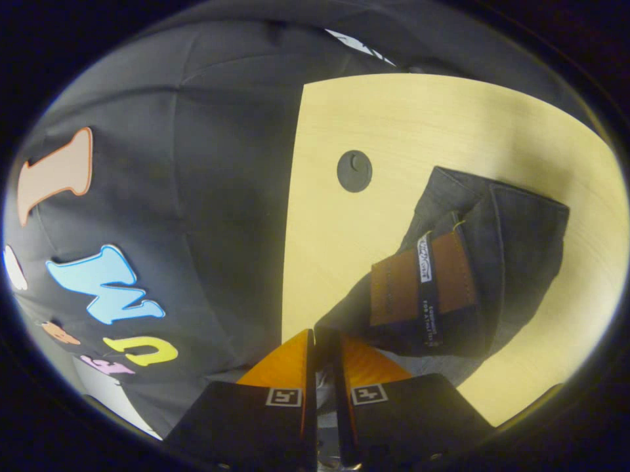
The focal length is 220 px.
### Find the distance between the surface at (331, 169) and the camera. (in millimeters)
Approx. 283 millimeters

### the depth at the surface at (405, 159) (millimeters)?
Approx. 194 millimeters

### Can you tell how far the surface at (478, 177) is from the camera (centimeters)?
Approx. 13.9 centimeters

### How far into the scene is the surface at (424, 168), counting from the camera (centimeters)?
Approx. 18.0 centimeters

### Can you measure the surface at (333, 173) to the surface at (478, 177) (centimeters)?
Approx. 19.0 centimeters

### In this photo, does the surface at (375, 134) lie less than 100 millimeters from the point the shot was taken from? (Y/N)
N

